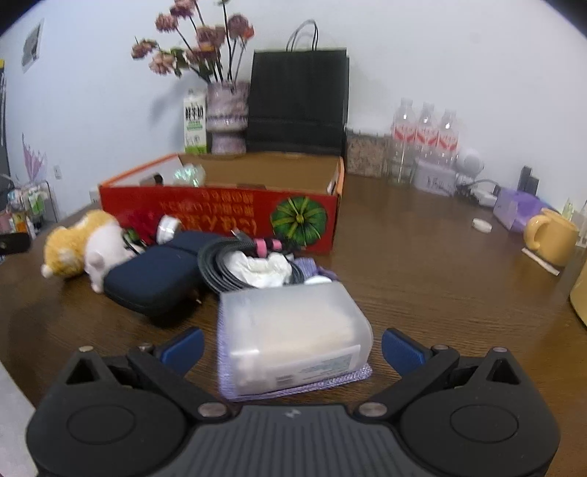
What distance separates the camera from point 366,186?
1.848ft

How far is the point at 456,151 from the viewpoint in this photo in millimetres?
598

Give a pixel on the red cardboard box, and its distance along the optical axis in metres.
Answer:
(219, 212), 0.296 metres

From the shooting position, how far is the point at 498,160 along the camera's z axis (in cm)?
59.4

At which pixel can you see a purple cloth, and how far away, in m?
(363,373), 0.168 m

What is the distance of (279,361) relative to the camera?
0.141 metres

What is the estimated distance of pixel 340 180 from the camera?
317 mm

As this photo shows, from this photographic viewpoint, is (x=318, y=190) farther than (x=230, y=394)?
Yes

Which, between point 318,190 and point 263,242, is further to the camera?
point 318,190

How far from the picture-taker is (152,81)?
0.753 metres

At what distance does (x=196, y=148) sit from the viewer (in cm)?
75.0

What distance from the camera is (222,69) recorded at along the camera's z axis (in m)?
0.610

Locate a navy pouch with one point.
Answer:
(154, 278)

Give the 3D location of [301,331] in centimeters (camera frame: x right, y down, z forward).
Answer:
(0.4, 3.7, 15.1)

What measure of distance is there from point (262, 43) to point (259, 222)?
69.2 centimetres

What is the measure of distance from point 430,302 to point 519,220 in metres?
0.387

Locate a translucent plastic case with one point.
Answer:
[293,330]

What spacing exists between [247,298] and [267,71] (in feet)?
2.183

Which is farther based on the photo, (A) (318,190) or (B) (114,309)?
(A) (318,190)

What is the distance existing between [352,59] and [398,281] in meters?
0.667

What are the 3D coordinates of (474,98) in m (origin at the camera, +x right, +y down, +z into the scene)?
(0.503, -0.464, 0.531)
